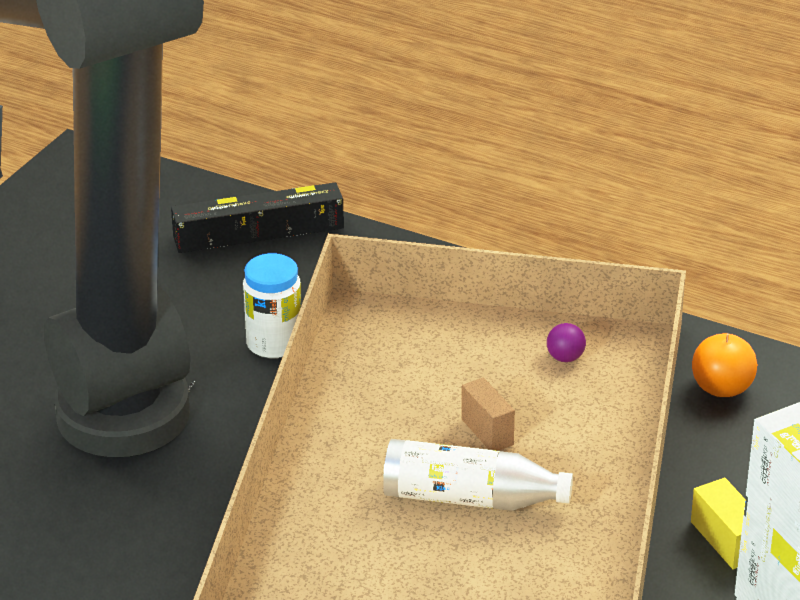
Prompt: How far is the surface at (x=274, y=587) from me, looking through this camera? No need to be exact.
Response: 2.2m

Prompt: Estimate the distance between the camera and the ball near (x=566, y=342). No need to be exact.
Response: 2.5m

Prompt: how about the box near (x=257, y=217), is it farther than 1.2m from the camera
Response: Yes

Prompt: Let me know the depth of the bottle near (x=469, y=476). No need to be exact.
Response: 2.3m

